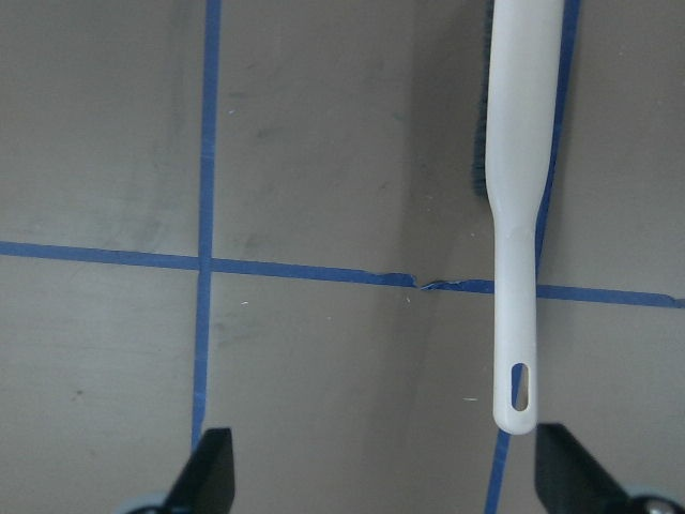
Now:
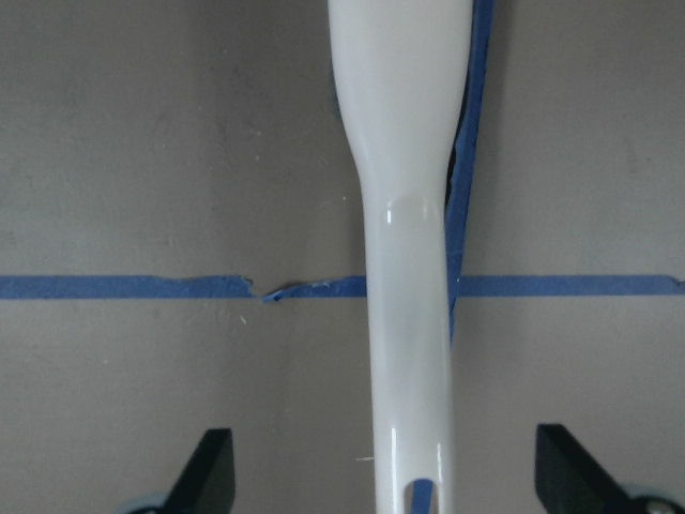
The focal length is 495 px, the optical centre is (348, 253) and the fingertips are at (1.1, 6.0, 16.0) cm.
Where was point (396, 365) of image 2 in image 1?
[511, 307]
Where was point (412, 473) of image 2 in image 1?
[516, 359]
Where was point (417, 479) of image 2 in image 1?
[518, 363]
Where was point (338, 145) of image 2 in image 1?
[472, 206]
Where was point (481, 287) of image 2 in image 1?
[548, 292]
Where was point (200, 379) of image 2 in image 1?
[379, 335]
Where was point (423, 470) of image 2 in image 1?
[521, 358]
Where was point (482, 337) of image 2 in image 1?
[548, 325]
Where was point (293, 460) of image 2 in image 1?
[426, 395]
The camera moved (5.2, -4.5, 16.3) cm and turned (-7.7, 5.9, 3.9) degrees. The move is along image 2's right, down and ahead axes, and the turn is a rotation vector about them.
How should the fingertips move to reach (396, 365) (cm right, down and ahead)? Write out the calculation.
In image 1: (511, 307)
Lens distortion: small
Without the rotation = (511, 307) rotated by (7.7, -5.9, -3.9) degrees = (457, 231)
Shift in y = 231 - 365 = -134 px
Pixels from centre = 231 - 253 = -22 px
Depth = (focal length · move down - pixels from centre · move ahead) / shift = (495 · (-4.5) - (-22) · 16.3) / (-134) = (-2227.5 - (-358.6)) / (-134) = -1868.9 / (-134) = 13.9 cm
Right of the camera = (x - centre x) · depth / focal length = (396 - 348) · 13.9 / 495 = 1.3 cm
Down from the camera = (y - centre y) · depth / focal length = (365 - 253) · 13.9 / 495 = 3.1 cm
Offset = (right, down, depth) - fingertips = (1.3, 3.1, 13.9) - (1.1, 6.0, 16.0) = (0.2, -2.9, -2.1) cm
Between the fingers? no
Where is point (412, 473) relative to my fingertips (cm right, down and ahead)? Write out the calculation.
In image 1: (516, 359)
Lens distortion: small
Without the rotation = (516, 359) rotated by (7.7, -5.9, -3.9) degrees = (463, 280)
Shift in y = 280 - 473 = -193 px
Pixels from centre = 280 - 253 = 27 px
Depth = (focal length · move down - pixels from centre · move ahead) / shift = (495 · (-4.5) - 27 · 16.3) / (-193) = (-2227.5 - 440.1) / (-193) = -2667.6 / (-193) = 13.8 cm
Right of the camera = (x - centre x) · depth / focal length = (412 - 348) · 13.8 / 495 = 1.8 cm
Down from the camera = (y - centre y) · depth / focal length = (473 - 253) · 13.8 / 495 = 6.1 cm
Offset = (right, down, depth) - fingertips = (1.8, 6.1, 13.8) - (1.1, 6.0, 16.0) = (0.7, 0.1, -2.2) cm
Between the fingers? yes
